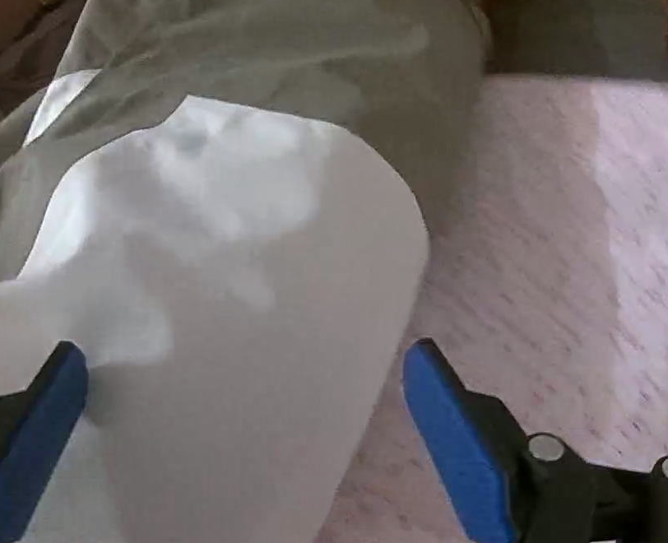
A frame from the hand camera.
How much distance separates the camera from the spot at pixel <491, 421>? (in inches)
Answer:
3.6 in
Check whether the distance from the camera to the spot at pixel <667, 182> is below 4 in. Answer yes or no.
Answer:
No
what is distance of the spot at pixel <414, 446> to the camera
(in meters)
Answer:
0.201 m
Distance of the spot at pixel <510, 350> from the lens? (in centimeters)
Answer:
21.5 cm
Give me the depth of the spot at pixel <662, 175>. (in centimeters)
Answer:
25.1 cm
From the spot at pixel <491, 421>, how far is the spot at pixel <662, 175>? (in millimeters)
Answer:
243 mm
